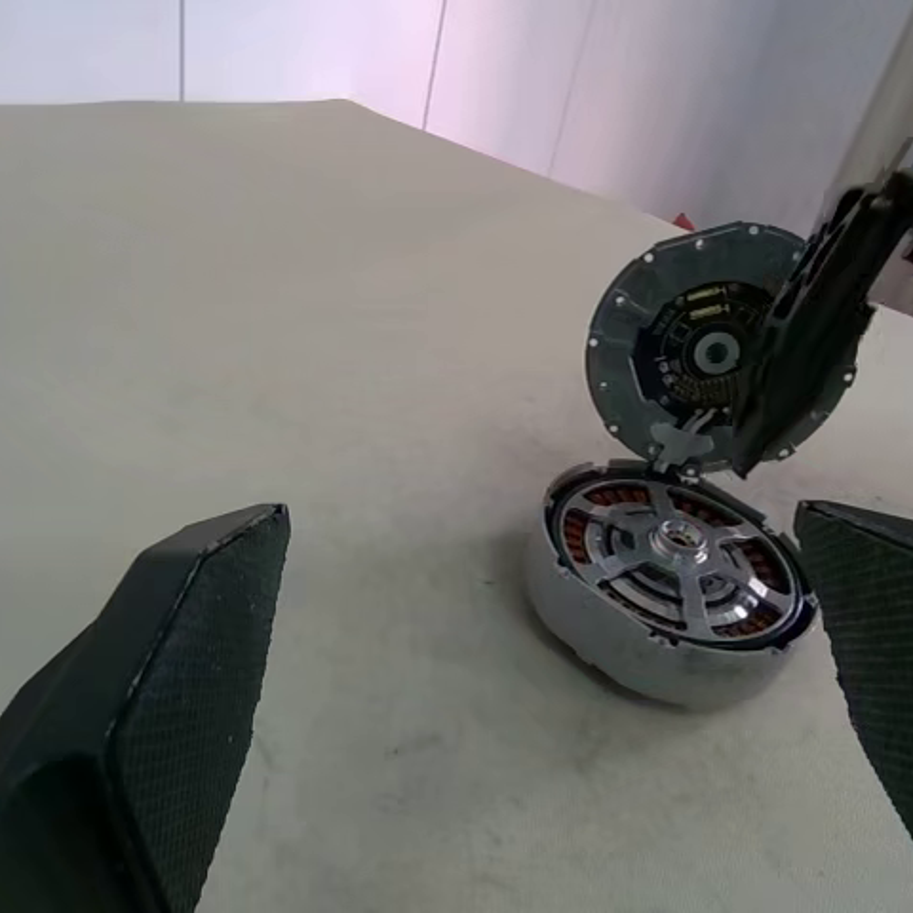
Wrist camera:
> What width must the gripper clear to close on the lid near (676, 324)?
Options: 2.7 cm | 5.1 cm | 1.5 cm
5.1 cm
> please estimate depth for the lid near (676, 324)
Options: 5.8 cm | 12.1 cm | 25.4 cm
25.4 cm
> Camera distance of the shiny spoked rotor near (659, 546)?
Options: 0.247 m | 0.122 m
0.247 m
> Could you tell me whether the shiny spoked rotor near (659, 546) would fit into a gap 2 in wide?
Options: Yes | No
No
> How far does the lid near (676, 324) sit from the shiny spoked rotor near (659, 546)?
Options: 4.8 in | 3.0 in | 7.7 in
3.0 in
